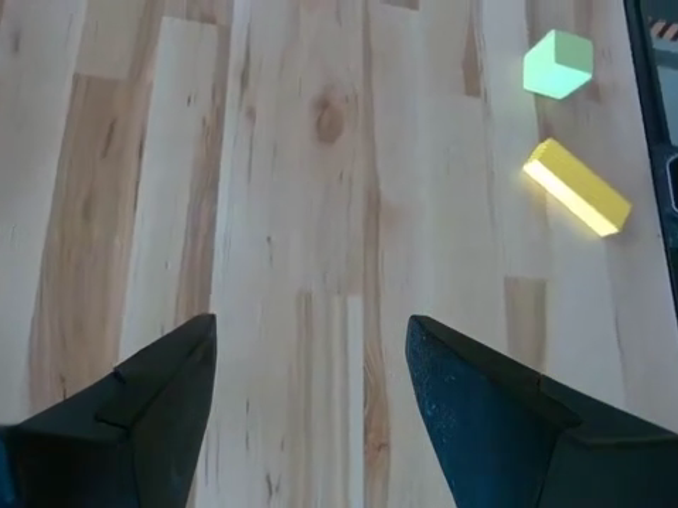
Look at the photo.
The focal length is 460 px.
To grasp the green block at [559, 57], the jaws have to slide right.
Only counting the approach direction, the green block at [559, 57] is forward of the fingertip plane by nine inches.
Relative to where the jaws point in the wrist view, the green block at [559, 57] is three inches up.
